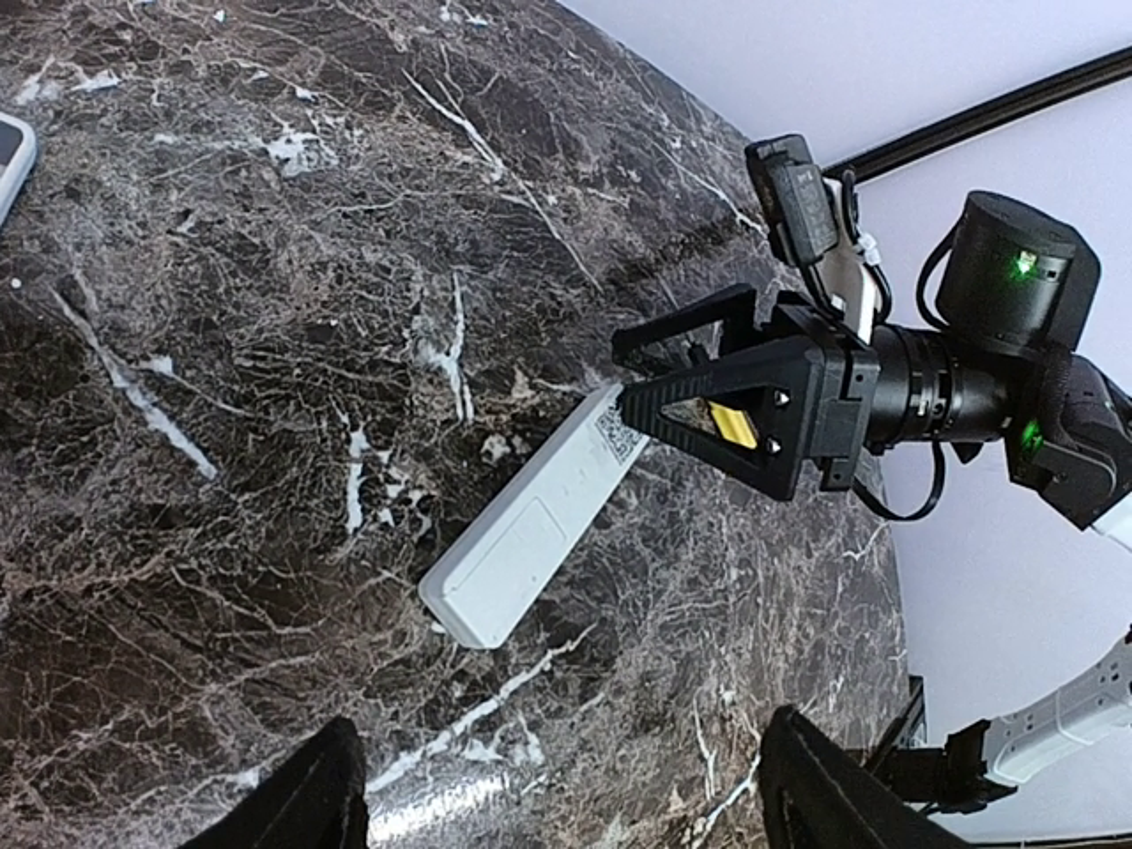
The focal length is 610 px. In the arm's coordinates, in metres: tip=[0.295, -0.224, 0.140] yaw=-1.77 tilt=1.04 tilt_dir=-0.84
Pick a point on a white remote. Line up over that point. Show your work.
White remote: at (492, 573)
Where the gripper would land: (292, 684)
Offset right in the picture ≈ 0.069 m
Offset up in the picture ≈ 0.043 m
Picture right, in the arm's axes = (cos(yaw), sin(yaw)) = (cos(-1.77), sin(-1.77)) = (-0.198, -0.980)
Picture up, in the arm's axes = (-sin(yaw), cos(yaw)) = (0.980, -0.198)
Move = offset right × picture right + offset up × picture up = 0.069 × (-0.198, -0.980) + 0.043 × (0.980, -0.198) = (0.028, -0.076) m
New position = tip + move = (0.295, -0.224) + (0.028, -0.076) = (0.323, -0.300) m
Length of the move = √(0.028² + (-0.076)²) = 0.081 m
Lined up before the move (within 0.02 m)? 0.081 ≥ 0.02, so no
